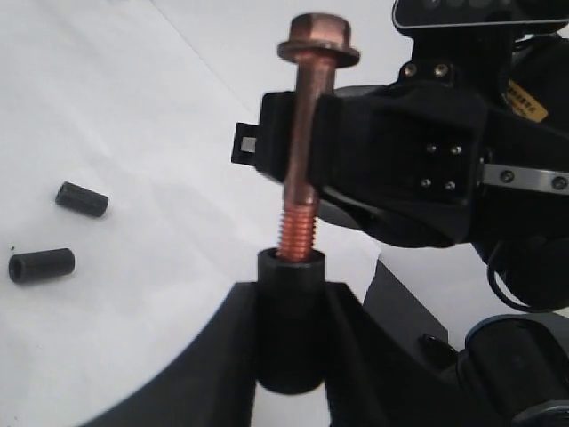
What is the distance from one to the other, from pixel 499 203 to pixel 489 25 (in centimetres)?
7.6

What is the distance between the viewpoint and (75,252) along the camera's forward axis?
307mm

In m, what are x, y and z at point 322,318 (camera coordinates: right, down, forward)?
(0.009, 0.030, 0.106)

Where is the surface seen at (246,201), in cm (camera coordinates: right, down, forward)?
(-4.6, 0.8, 52.1)

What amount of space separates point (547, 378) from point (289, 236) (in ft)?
1.084

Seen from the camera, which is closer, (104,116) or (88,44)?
(104,116)

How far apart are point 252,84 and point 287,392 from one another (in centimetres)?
67.8

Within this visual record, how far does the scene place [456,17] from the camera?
0.182 metres

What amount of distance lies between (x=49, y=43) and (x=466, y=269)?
62.3 centimetres

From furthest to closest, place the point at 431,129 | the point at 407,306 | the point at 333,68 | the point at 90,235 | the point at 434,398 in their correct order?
1. the point at 407,306
2. the point at 90,235
3. the point at 431,129
4. the point at 333,68
5. the point at 434,398

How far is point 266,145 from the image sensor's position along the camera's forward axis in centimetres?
10.8

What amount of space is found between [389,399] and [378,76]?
0.632 m

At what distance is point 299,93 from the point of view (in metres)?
0.101

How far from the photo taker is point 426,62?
0.557ft

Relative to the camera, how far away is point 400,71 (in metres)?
0.176

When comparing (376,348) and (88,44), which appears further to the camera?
(88,44)

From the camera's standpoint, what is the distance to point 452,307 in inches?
26.99

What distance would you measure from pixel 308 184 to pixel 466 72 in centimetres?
11.6

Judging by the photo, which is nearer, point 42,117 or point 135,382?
point 135,382

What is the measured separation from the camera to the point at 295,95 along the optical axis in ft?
0.336

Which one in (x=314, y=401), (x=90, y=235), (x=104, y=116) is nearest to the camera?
(x=90, y=235)

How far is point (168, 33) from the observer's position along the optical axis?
73.2 cm

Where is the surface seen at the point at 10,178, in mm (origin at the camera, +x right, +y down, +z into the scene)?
(-194, -12, 314)
